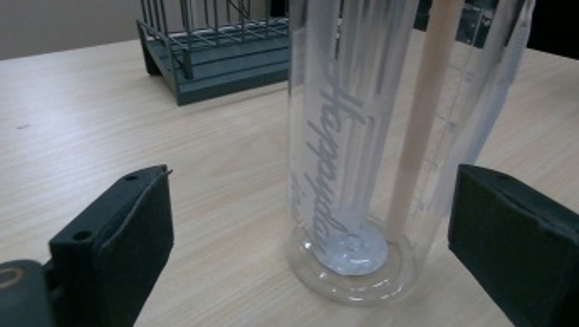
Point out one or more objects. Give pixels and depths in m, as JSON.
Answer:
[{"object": "tumbler", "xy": [363, 124], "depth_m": 0.128}]

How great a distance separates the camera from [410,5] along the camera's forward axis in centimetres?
10.7

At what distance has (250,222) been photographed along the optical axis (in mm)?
218

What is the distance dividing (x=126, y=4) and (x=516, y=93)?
5.210ft

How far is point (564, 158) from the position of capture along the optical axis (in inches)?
11.71

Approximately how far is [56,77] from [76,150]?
170 millimetres

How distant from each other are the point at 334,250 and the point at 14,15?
1.701 m

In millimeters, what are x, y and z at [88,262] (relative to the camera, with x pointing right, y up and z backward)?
(-35, -17, -63)

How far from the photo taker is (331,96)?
12.5 cm

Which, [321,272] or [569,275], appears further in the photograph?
[321,272]

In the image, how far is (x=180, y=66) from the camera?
0.363 metres

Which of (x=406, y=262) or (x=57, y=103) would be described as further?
(x=57, y=103)

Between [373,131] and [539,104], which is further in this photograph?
[539,104]

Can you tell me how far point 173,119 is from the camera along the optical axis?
32.1 centimetres

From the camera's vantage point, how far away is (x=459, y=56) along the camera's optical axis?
0.378ft

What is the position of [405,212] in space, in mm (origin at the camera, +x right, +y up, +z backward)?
(48, -20, -151)

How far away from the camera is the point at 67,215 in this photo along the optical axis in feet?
0.700

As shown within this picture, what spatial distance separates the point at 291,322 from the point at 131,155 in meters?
0.178
